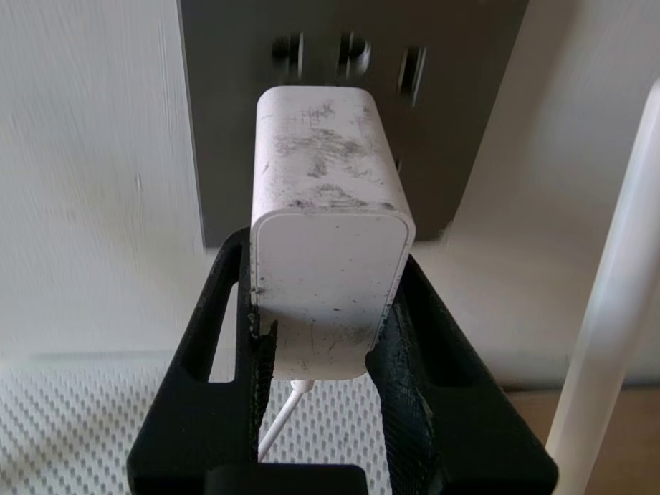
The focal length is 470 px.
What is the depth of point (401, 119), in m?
0.14
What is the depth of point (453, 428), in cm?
7.0
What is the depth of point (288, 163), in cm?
9.1
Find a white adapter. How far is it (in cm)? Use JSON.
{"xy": [333, 226], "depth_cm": 8.4}
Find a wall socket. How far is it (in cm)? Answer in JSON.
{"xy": [419, 51], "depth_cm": 12.2}
